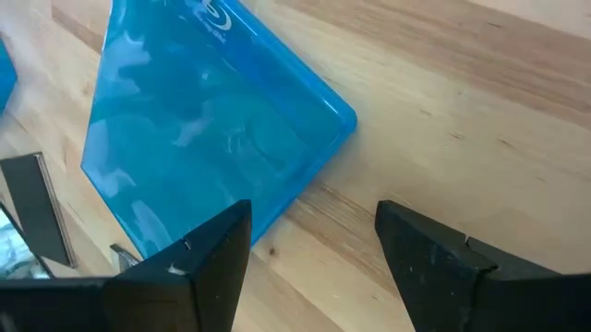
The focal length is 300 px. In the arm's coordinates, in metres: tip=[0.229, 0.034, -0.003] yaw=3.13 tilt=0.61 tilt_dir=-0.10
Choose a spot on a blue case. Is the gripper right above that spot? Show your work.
Blue case: at (220, 125)
Spot straight below the gripper: (338, 206)
Gap right in the picture ≈ -0.048 m
Gap up in the picture ≈ 0.029 m
Picture right, in the arm's axes = (cos(yaw), sin(yaw)) = (cos(3.13), sin(3.13)) = (-1.000, 0.012)
Picture up, in the arm's axes = (-sin(yaw), cos(yaw)) = (-0.012, -1.000)
Move = gap right * picture right + gap up * picture up = -0.048 * (-1.000, 0.012) + 0.029 * (-0.012, -1.000) = (0.048, -0.030) m
Goal = tip + move = (0.229, 0.034) + (0.048, -0.030) = (0.277, 0.004) m
Distance to move = sqrt(0.048^2 + (-0.030)^2) = 0.057 m
Lined up (within 0.02 m)? 0.057 >= 0.02, so no
